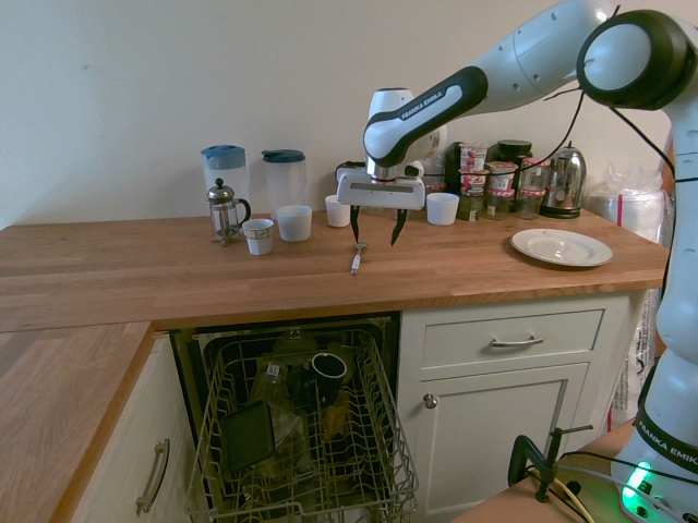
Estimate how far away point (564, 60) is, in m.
0.598
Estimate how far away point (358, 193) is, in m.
0.981
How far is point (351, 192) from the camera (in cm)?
98.0
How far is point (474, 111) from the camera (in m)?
0.693
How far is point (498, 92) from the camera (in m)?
0.663
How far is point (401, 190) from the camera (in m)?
0.977
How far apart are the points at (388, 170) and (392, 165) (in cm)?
12.5
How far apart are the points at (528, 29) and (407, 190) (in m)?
0.416
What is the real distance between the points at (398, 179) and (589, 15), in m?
0.461
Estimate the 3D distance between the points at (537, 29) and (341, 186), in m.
0.487
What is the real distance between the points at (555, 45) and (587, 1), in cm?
5.8
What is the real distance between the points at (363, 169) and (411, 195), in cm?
12.2
